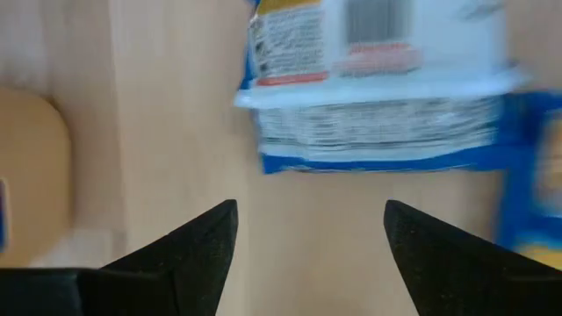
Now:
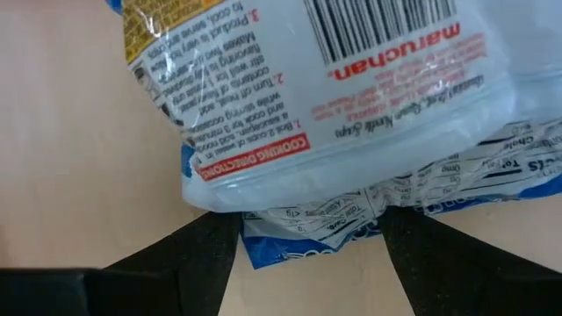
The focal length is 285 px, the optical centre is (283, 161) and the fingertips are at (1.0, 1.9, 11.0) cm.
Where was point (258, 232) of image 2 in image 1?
[270, 153]
